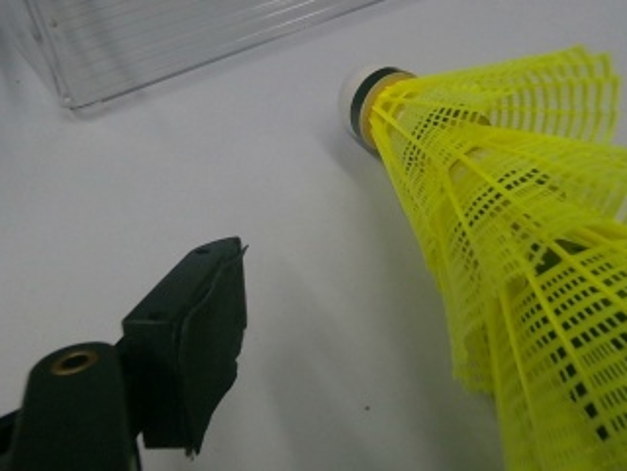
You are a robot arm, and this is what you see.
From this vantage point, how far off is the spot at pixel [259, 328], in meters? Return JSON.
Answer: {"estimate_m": 0.12}
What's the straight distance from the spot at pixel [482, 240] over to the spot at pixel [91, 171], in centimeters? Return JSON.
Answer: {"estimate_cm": 14}
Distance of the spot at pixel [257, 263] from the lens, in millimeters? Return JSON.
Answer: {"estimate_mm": 131}
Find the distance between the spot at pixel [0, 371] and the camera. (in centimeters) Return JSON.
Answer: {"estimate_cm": 12}
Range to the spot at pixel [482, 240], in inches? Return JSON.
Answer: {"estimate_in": 3}
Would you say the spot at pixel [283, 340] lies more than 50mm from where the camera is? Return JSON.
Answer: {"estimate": true}
